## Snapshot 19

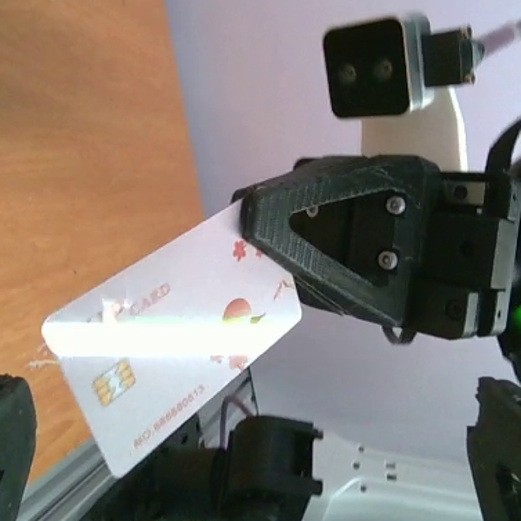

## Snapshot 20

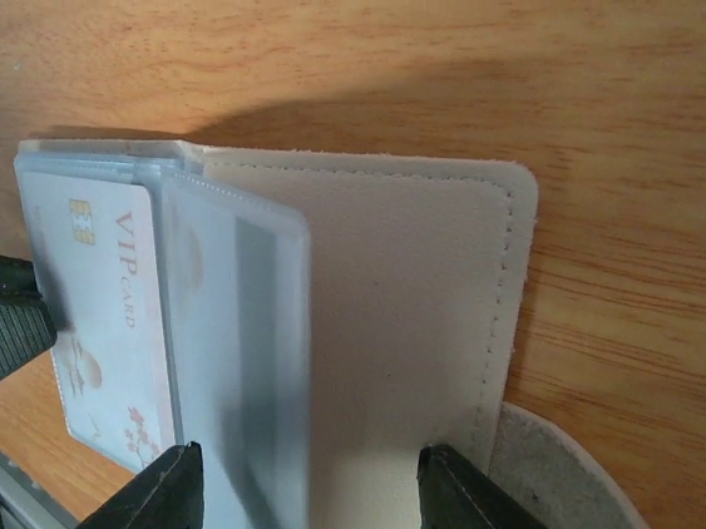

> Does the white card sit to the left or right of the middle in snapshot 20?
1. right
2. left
2
